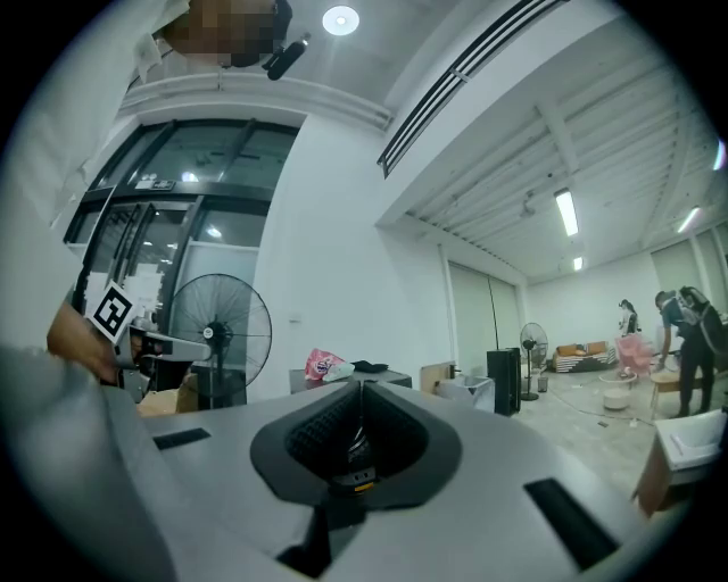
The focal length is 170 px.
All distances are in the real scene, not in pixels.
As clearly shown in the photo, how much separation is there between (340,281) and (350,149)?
7.197 ft

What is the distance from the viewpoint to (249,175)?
6.312 ft

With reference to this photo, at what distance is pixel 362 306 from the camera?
1.71 meters

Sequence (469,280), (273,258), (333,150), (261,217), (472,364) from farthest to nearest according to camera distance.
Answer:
(469,280) > (472,364) > (333,150) > (261,217) > (273,258)

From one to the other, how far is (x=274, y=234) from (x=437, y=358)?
7.623ft

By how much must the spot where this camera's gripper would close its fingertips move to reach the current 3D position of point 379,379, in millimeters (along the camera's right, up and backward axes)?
(79, -396, -736)

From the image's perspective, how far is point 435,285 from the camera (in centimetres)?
227.3

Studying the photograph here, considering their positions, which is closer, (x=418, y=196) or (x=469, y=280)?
(x=418, y=196)

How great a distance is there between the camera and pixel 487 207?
1.89 m

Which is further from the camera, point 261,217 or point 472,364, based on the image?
point 472,364

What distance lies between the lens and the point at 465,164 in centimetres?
134.4

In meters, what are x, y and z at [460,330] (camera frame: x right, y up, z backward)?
(1.596, -0.623, -2.657)

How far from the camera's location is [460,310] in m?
2.75

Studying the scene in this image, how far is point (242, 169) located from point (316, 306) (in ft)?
7.93

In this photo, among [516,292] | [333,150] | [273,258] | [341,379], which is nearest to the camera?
[341,379]

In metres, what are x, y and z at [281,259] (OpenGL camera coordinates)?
(-0.770, 0.309, -1.463)

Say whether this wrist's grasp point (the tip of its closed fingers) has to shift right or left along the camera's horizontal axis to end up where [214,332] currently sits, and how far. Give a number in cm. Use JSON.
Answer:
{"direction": "left", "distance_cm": 94.5}

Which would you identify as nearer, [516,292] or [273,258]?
[273,258]

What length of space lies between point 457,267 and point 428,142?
2343 millimetres

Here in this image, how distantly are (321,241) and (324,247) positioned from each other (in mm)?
70

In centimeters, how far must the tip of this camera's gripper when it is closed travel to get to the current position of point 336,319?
149.3

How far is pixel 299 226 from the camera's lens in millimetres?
1603

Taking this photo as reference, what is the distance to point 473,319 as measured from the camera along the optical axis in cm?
291.4

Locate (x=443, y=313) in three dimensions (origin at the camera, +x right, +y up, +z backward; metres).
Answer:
(1.062, -0.271, -2.229)

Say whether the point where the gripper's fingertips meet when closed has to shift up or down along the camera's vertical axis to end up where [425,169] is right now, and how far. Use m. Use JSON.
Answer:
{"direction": "up", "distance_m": 1.107}

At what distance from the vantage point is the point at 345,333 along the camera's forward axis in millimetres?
1573

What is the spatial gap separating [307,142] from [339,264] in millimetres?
1933
